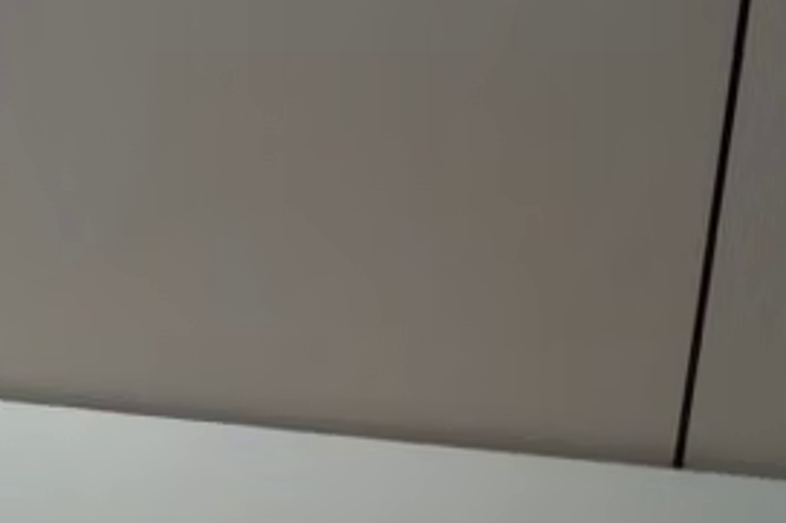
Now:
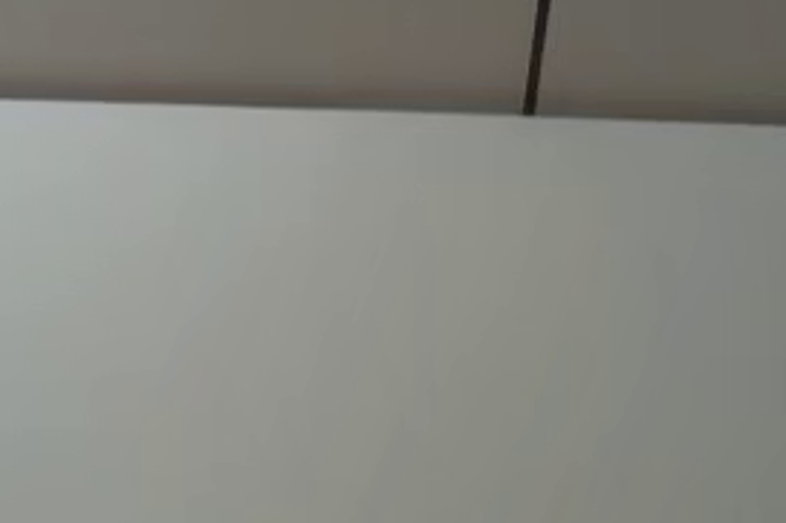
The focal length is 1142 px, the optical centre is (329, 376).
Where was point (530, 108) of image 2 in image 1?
[679, 461]
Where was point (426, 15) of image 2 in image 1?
[593, 384]
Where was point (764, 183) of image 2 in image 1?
out of view
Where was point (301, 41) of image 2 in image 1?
[493, 398]
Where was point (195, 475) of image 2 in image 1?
out of view
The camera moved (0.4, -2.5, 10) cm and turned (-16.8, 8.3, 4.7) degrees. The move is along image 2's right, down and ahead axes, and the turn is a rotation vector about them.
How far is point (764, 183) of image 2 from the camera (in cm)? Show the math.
Same point in image 1: out of view, so can't triangulate
Estimated depth ≈ 38.9 cm
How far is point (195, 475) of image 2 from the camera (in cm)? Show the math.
Same point in image 1: out of view, so can't triangulate
Estimated depth ≈ 30.4 cm
